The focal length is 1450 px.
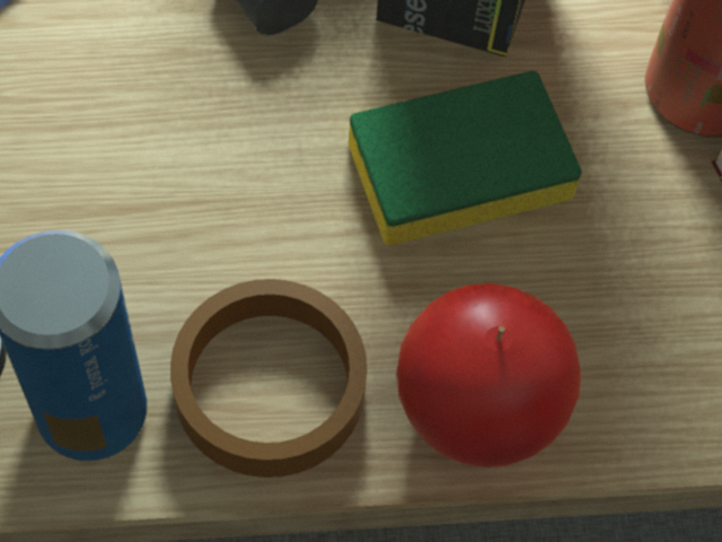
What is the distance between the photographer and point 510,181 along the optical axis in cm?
73.0

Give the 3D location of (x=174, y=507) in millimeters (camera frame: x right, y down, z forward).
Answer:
(-86, 109, 670)

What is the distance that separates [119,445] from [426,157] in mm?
211

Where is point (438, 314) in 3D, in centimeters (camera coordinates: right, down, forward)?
(3.4, 1.9, 64.8)

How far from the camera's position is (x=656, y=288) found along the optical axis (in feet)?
2.411

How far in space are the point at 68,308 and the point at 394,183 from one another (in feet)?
0.704

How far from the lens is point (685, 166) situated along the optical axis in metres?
0.770

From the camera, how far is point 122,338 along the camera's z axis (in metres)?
0.597

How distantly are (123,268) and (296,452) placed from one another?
0.140 m

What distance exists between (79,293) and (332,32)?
286 mm

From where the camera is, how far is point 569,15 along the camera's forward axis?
32.02 inches

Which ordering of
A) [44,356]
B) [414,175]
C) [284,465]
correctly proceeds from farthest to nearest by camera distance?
[414,175]
[284,465]
[44,356]

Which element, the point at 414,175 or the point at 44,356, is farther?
the point at 414,175

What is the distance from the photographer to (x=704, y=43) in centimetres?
71.5

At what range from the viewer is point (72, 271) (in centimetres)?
57.5

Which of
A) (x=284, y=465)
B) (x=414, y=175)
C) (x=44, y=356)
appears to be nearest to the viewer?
(x=44, y=356)

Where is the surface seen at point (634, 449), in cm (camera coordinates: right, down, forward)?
(13.0, 8.5, 69.4)

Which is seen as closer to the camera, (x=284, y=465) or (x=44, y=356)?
(x=44, y=356)

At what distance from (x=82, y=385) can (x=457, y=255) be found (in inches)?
8.77

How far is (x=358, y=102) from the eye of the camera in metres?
0.780

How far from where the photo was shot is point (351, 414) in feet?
2.197

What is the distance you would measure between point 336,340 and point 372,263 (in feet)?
0.173
